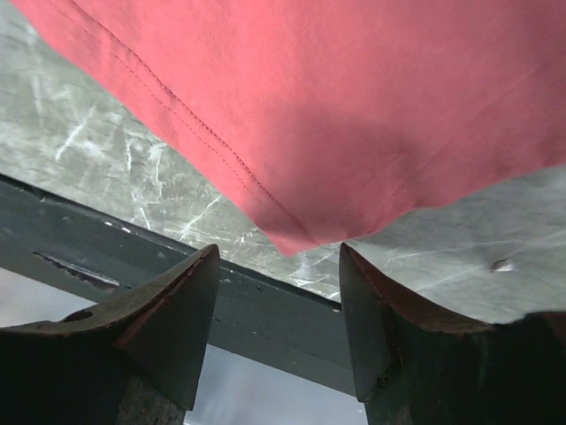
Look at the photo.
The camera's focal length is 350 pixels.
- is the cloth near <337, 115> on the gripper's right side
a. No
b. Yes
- b
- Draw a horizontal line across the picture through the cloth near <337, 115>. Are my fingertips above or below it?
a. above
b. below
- b
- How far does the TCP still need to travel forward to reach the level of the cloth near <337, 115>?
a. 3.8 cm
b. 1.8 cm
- b
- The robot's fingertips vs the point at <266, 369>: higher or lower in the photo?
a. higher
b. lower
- a
